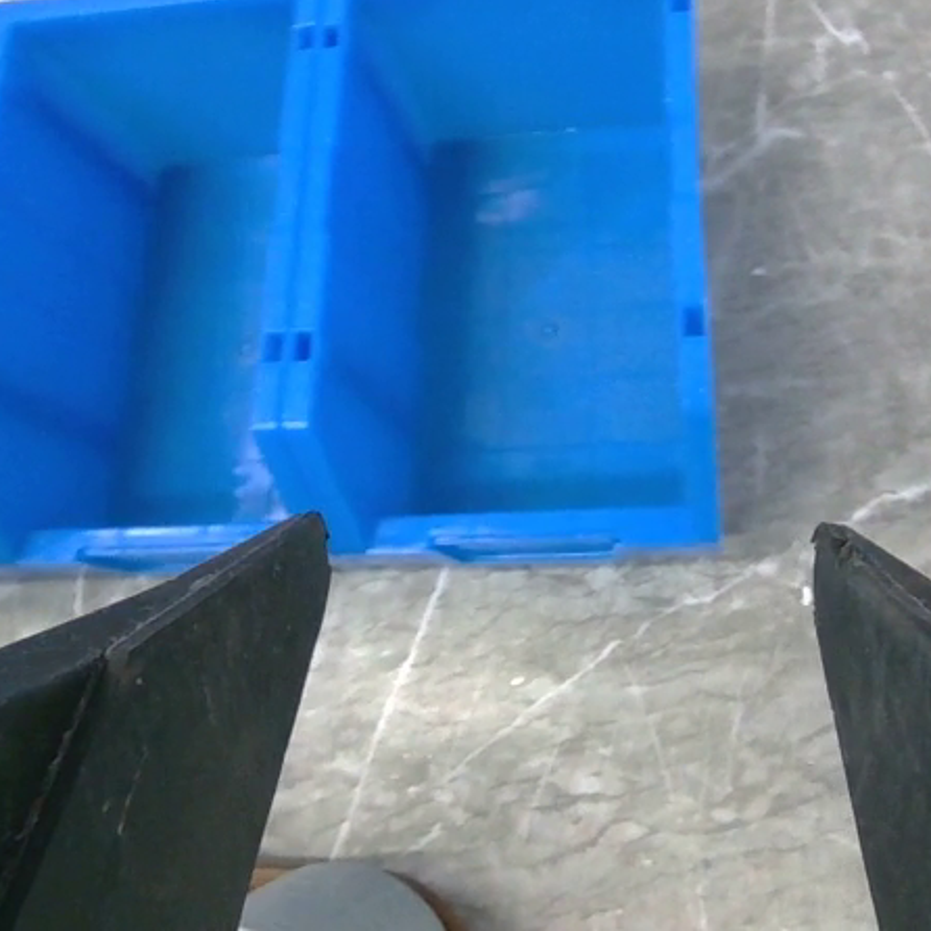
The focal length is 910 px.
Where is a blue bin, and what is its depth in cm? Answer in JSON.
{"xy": [487, 424], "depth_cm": 42.6}
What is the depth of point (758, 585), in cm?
39.1
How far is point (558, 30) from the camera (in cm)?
39.7
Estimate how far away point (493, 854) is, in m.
0.373
